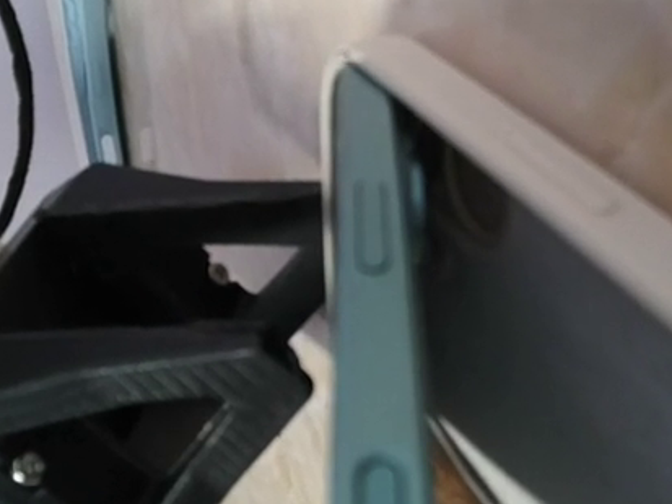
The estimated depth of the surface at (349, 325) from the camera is 8 cm.
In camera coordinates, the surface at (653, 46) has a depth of 8 cm.
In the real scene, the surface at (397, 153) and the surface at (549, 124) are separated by 2 cm, point to point.
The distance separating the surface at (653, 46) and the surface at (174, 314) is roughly 14 cm.
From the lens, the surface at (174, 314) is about 20 cm away.
